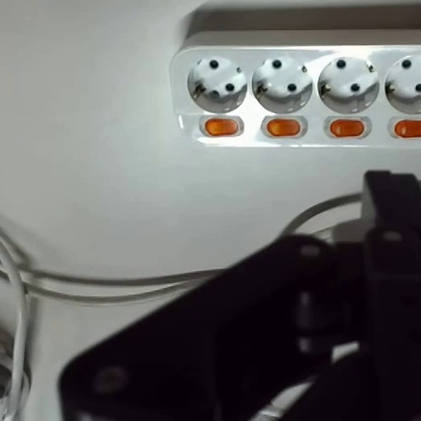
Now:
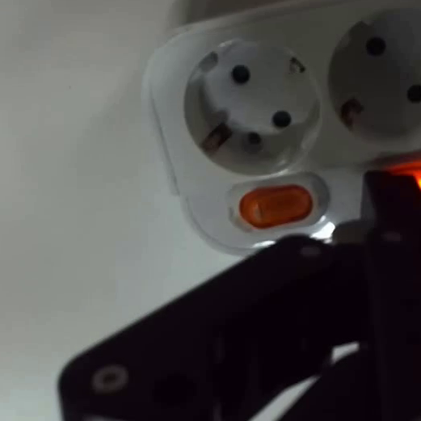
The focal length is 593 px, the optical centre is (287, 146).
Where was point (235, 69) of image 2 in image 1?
[211, 61]
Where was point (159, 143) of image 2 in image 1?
[172, 92]
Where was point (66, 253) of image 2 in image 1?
[108, 128]
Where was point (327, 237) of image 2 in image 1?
[242, 144]
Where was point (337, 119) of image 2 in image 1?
[253, 95]
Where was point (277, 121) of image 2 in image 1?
[227, 88]
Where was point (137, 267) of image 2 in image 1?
[144, 141]
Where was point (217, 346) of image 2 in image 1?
on the gripper
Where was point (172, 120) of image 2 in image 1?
[180, 83]
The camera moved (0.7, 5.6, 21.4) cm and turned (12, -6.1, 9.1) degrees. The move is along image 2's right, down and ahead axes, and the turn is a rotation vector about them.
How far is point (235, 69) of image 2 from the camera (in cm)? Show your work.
Match in image 1: (211, 61)
Lens distortion: small
Without the rotation = (211, 61) rotated by (-12, 6.1, -9.1) degrees = (272, 194)
Disparity in y = 194 - 69 = 125 px
Pixels from centre = 194 - 146 = 48 px
Depth = (focal length × move down - pixels from centre × move ahead) / disparity = (593 × 5.6 - 48 × 21.4) / 125 = (3320.8 - 1027.2) / 125 = 2293.6 / 125 = 18.3 cm
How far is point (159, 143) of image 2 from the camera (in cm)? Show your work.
Match in image 1: (172, 92)
Lens distortion: small
Without the rotation = (172, 92) rotated by (-12, 6.1, -9.1) degrees = (239, 230)
Disparity in y = 230 - 143 = 87 px
Pixels from centre = 230 - 146 = 84 px
Depth = (focal length × move down - pixels from centre × move ahead) / disparity = (593 × 5.6 - 84 × 21.4) / 87 = (3320.8 - 1797.6) / 87 = 1523.2 / 87 = 17.5 cm
